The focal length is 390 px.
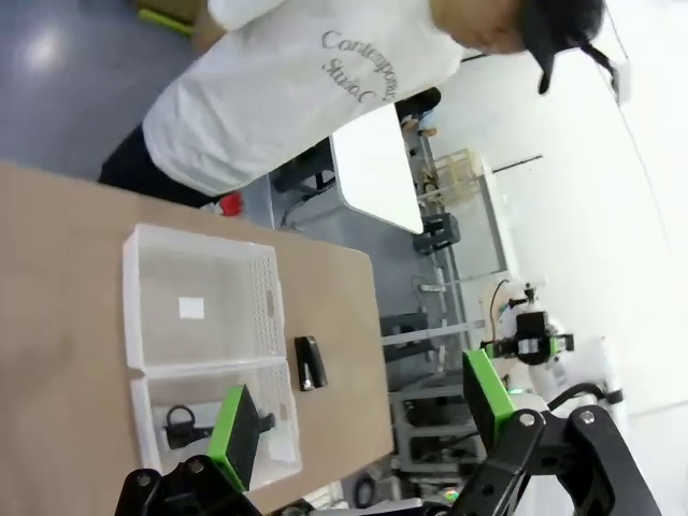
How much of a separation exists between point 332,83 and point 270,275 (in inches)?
14.68

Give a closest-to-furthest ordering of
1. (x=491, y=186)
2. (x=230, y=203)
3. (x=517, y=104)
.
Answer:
(x=230, y=203) < (x=491, y=186) < (x=517, y=104)

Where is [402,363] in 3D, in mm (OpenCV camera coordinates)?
(437, 770, 2940)

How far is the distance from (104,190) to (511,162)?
4388 mm

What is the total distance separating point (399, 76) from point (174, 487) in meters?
0.73

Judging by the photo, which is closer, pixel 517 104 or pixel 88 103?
pixel 88 103

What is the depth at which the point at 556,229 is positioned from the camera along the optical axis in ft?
12.40

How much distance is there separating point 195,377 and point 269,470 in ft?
0.71

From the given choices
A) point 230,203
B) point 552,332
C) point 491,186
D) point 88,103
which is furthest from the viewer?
point 491,186

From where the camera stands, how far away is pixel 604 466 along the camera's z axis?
70 mm

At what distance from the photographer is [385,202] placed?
1.36 m

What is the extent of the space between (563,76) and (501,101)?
2.874 ft

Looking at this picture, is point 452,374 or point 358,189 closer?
point 358,189

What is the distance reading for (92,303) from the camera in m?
0.48

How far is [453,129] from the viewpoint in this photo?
4.58 meters

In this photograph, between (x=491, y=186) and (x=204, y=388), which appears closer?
(x=204, y=388)

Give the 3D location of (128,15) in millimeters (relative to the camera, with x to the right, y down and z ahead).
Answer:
(-1154, -1319, 1535)

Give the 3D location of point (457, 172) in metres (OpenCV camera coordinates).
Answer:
(1.286, -1.061, 4.311)

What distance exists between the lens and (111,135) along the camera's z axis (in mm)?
1411

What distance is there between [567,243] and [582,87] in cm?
189.8

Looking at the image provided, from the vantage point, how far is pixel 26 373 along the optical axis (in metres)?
0.37

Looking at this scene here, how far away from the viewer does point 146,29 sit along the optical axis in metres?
1.63

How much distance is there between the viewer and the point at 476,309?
3.95 metres
